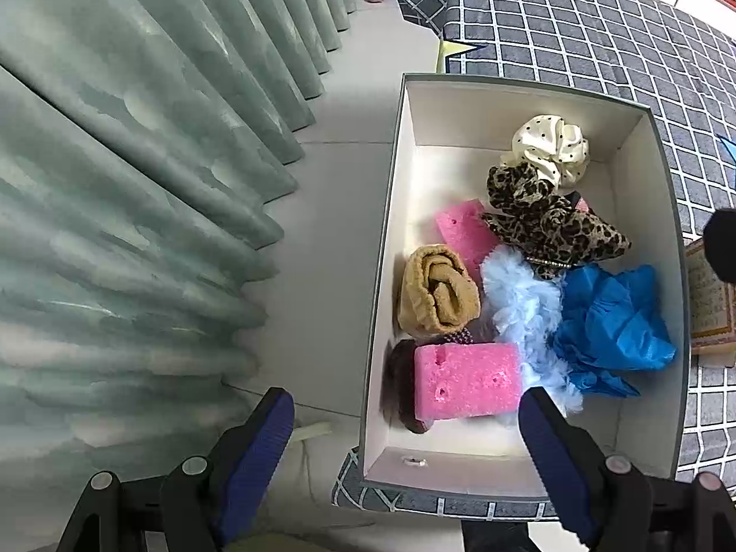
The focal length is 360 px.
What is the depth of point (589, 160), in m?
0.296
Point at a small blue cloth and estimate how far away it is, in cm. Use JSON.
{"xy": [611, 326], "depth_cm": 20.1}
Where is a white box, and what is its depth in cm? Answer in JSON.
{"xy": [457, 123], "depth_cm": 27.9}
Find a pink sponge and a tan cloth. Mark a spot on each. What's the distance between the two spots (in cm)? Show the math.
Pink sponge: at (457, 379), depth ≈ 21.0 cm
Tan cloth: at (438, 290), depth ≈ 22.6 cm
Offset across the image ≈ 5.5 cm
Depth offset = 22.6 - 21.0 = 1.6 cm
Total distance = sqrt(offset across the image^2 + depth offset^2) = sqrt(5.5^2 + 1.6^2) = 5.7 cm
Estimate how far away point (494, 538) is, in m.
0.453
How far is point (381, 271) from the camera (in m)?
0.205
